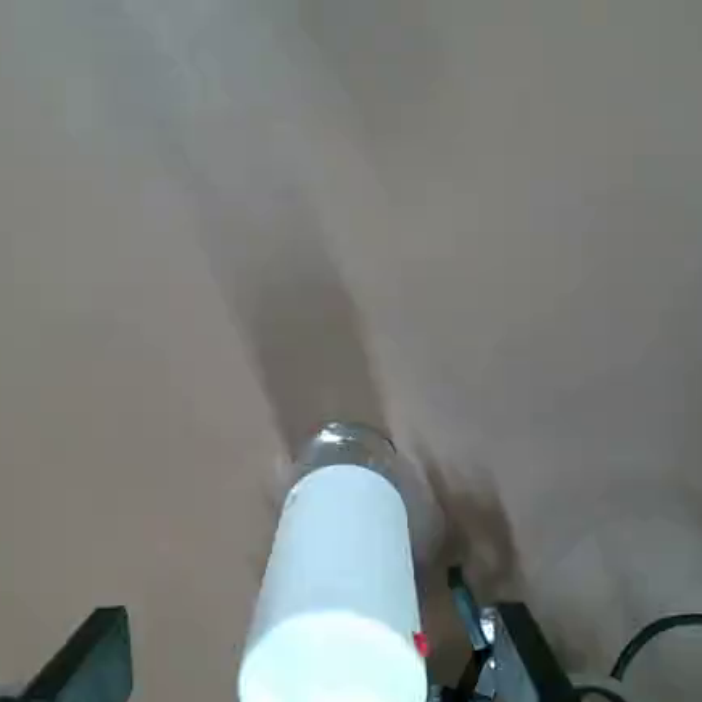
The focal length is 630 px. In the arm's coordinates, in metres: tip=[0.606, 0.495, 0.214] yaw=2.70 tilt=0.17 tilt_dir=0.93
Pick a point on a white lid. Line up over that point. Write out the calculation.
White lid: pixel (334, 685)
Where the gripper would land: (348, 389)
Error right in the picture: about 0.002 m
Error up in the picture: about -0.042 m
Picture right, in the arm's axes = (cos(yaw), sin(yaw)) = (cos(2.70), sin(2.70)) = (-0.904, 0.427)
Picture up, in the arm's axes = (-sin(yaw), cos(yaw)) = (-0.427, -0.904)
Move = error right * picture right + error up * picture up = 0.002 * (-0.904, 0.427) + (-0.042) * (-0.427, -0.904) = (0.016, 0.039) m
Goal = tip + move = (0.606, 0.495) + (0.016, 0.039) = (0.622, 0.534) m
Length of the move = sqrt(0.016^2 + 0.039^2) = 0.042 m
Lined up already (within 0.02 m)? 0.042 >= 0.02, so no
